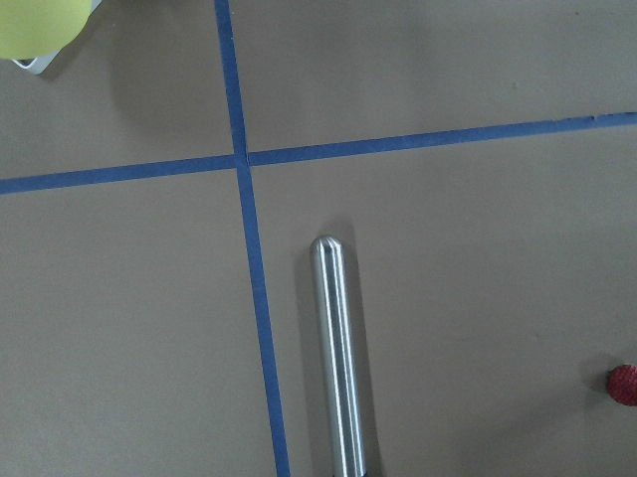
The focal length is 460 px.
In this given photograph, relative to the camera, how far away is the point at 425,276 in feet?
1.132

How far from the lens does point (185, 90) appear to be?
31.9 centimetres

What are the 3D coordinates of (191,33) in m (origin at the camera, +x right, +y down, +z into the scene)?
(-0.087, -0.143, 0.316)

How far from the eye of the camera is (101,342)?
0.326 m

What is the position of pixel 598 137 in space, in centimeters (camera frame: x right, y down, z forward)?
(21.2, -7.9, 34.9)

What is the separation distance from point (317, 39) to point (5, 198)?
240 mm

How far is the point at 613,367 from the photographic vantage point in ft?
1.194

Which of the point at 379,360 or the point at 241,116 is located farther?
the point at 379,360

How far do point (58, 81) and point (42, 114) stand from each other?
0.97 inches

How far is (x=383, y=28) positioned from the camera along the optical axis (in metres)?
0.328

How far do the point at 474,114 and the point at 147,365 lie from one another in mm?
297

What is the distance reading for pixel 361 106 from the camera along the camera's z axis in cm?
33.1

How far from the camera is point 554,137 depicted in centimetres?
34.6

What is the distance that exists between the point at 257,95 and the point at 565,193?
240 mm

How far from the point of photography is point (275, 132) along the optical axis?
0.327 meters

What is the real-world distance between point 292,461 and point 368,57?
30.1 cm

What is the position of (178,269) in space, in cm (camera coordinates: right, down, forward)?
(-9.9, 2.0, 32.7)

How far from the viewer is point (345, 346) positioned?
33.4cm

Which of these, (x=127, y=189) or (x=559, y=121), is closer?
(x=127, y=189)

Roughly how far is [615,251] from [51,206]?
416mm
